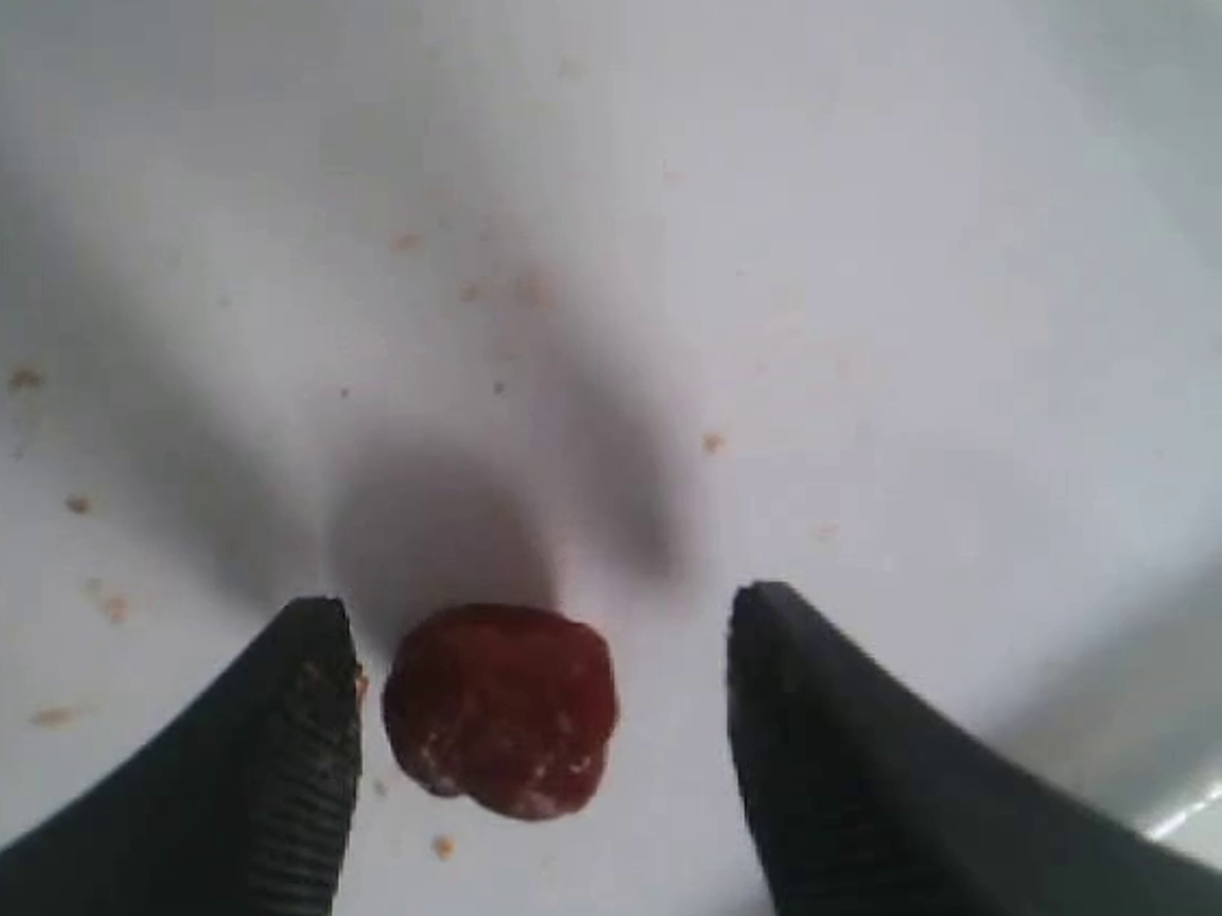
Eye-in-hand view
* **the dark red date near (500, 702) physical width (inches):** 1
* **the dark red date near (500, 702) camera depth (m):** 0.12
